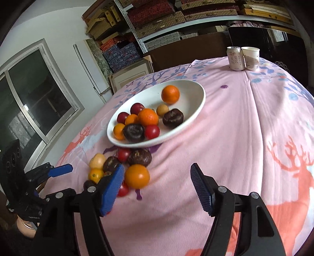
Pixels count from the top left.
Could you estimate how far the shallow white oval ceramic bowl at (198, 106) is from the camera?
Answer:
roughly 21.3 cm
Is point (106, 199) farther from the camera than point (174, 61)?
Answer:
no
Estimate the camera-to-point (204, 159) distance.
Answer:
roughly 16.7 cm
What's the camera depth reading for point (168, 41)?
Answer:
roughly 99.5 cm
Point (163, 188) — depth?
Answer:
roughly 16.1 cm
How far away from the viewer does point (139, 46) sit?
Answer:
roughly 115.6 cm
